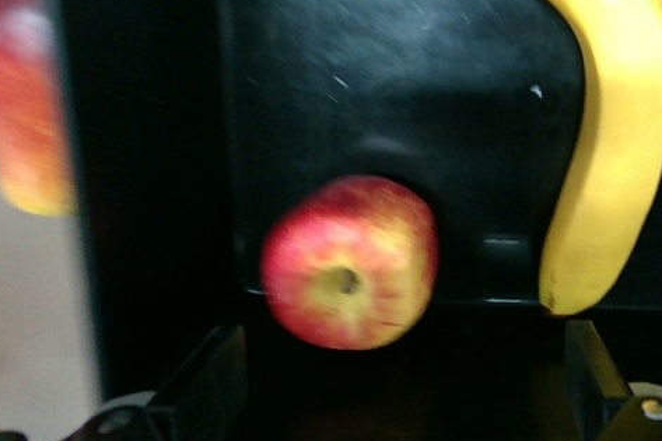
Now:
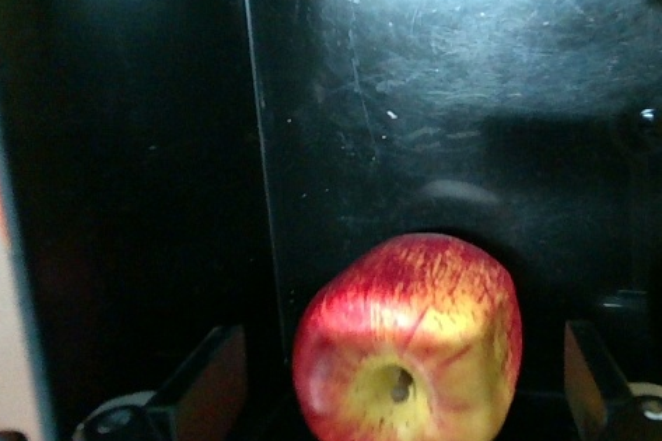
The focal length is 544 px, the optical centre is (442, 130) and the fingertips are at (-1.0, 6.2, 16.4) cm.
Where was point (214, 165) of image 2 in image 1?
[194, 114]
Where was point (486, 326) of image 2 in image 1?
[414, 241]
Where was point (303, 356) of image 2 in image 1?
[271, 262]
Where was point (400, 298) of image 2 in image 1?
[352, 220]
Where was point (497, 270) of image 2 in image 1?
[422, 205]
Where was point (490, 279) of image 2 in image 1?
[417, 209]
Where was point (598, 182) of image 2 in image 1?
[499, 141]
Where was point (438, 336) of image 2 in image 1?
[379, 247]
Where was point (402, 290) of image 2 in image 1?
[352, 214]
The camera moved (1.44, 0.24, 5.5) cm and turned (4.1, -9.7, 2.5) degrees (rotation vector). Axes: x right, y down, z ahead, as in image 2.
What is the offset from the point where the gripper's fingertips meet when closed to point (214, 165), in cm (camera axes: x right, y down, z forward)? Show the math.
Same point in image 1: (194, 114)
Lens distortion: small
Corrected for the turn = (194, 114) rotated by (-4.1, 9.7, -2.5) degrees = (298, 161)
Parallax in x = 298 - 214 = 84 px
Pixels from centre = 298 - 442 = -144 px
Depth = (focal length * move right - pixels from centre * move ahead) / parallax = (544 * 1.44 - (-144) * 5.5) / 84 = (783.36 - (-792)) / 84 = 1575.36 / 84 = 18.8 cm
Right of the camera = (x - centre x) * depth / focal length = (214 - 442) * 18.8 / 544 = -7.9 cm
Down from the camera = (y - centre y) * depth / focal length = (165 - 130) * 18.8 / 544 = 1.2 cm
From the fingertips = (right, down, depth) - fingertips = (-7.9, 1.2, 18.8) - (-1.0, 6.2, 16.4) = (-6.9, -5.0, 2.4) cm
Would the fingertips close on that exact spot? no
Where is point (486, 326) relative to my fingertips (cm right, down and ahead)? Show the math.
Same point in image 1: (414, 241)
Lens distortion: small
Corrected for the turn = (414, 241) rotated by (-4.1, 9.7, -2.5) degrees = (513, 282)
Parallax in y = 282 - 326 = -44 px
Pixels from centre = 282 - 130 = 152 px
Depth = (focal length * move down - pixels from centre * move ahead) / parallax = (544 * 0.24 - 152 * 5.5) / (-44) = (130.56 - 836) / (-44) = -705.44 / (-44) = 16.0 cm
Right of the camera = (x - centre x) * depth / focal length = (486 - 442) * 16.0 / 544 = 1.3 cm
Down from the camera = (y - centre y) * depth / focal length = (326 - 130) * 16.0 / 544 = 5.8 cm
From the fingertips = (right, down, depth) - fingertips = (1.3, 5.8, 16.0) - (-1.0, 6.2, 16.4) = (2.3, -0.4, -0.4) cm
Would the fingertips close on that exact spot? maybe
